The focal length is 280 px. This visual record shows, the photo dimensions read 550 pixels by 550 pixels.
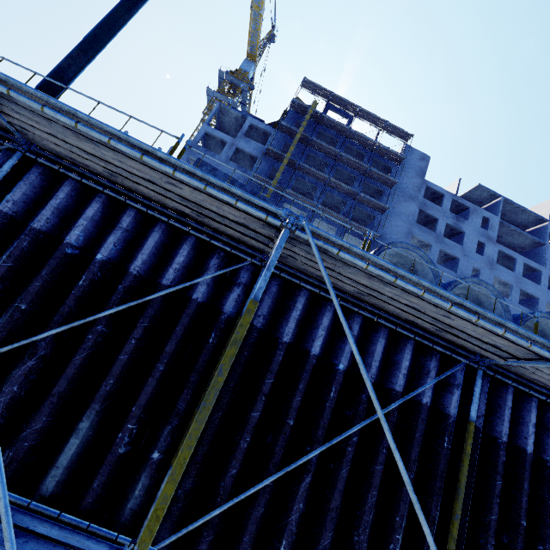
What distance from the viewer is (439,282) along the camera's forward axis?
5.38 meters

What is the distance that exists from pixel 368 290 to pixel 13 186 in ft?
18.2

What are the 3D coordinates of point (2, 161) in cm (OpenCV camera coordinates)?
(-407, -170, 410)

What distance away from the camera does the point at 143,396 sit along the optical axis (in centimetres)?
369

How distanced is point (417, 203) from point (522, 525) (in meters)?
37.0

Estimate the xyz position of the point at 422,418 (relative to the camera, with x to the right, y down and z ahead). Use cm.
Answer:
(233, 227, 434)

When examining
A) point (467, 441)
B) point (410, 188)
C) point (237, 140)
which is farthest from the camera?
point (410, 188)

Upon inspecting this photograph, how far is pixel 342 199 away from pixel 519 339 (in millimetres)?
32621

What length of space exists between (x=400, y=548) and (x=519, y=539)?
1903mm

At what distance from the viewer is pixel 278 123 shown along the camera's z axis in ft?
118

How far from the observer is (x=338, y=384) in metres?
4.22

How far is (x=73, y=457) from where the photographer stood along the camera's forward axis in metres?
3.41

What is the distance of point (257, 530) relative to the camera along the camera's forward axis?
3600 millimetres

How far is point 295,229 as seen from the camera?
9.53 feet

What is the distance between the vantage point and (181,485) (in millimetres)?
3525

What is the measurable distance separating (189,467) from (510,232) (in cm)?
5001

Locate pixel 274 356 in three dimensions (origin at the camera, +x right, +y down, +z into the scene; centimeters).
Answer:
(-1, 123, 416)

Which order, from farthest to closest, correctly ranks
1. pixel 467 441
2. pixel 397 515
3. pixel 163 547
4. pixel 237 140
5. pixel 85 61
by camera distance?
pixel 237 140 → pixel 85 61 → pixel 467 441 → pixel 397 515 → pixel 163 547

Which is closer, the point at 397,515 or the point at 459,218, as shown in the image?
the point at 397,515

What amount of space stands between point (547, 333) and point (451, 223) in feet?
115

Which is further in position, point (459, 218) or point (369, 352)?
point (459, 218)

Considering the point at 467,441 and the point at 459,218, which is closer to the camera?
the point at 467,441

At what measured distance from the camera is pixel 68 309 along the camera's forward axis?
149 inches
